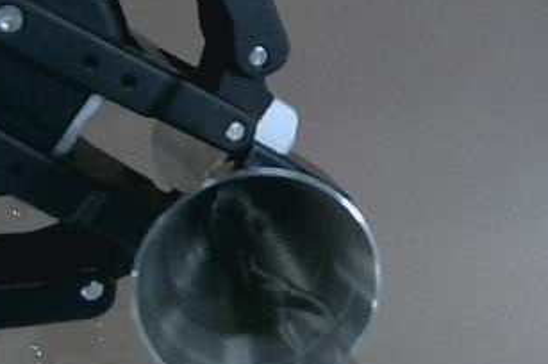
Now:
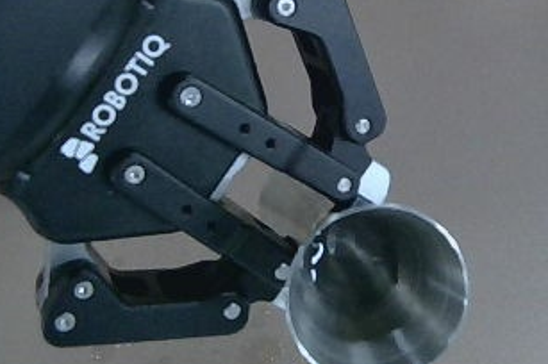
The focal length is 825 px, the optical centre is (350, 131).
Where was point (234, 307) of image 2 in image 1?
moved
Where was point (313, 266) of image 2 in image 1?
moved
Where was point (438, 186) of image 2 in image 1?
[408, 79]
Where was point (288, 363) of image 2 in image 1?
hidden
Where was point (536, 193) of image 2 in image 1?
[518, 86]
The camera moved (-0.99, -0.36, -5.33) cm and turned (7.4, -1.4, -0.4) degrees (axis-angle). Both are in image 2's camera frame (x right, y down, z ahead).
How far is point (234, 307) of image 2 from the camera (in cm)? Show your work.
In image 1: it moved, so can't triangulate
Depth ≈ 24.1 cm
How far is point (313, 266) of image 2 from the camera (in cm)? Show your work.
In image 1: it moved, so can't triangulate
Depth ≈ 25.9 cm
